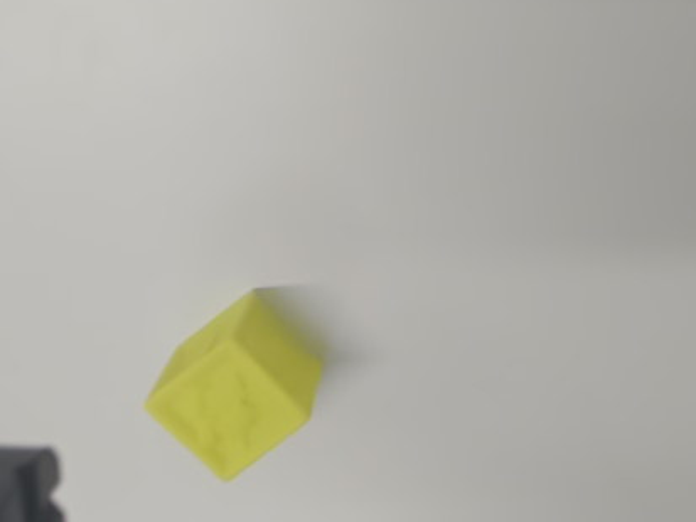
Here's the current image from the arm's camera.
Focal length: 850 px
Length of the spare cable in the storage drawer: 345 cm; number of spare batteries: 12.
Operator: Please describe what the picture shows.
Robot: The picture shows a yellow cube resting on a plain, pale grey surface, with part of a dark object visible at the lower left edge.
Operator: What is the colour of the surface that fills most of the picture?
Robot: The surface is light grey.
Operator: what depth is the spot at pixel column 213, row 96 at
Answer in centimeters. Round it.
Robot: About 39 cm from the camera.
Operator: How far off is the spot at pixel column 605, row 288 from whoever took this picture in centimeters? Round it.
Robot: Approximately 41 cm.
Operator: What's the depth to the plain white matte worktop at column 560, row 95 in centimeters? Round it.
Robot: About 38 cm.
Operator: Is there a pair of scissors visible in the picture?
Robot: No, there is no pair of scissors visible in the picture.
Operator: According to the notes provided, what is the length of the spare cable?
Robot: The spare cable is 345 cm long.
Operator: Checking: how far is the spot at pixel column 238, row 436 from my camera right now in centimeters? Round it.
Robot: Roughly 40 cm.
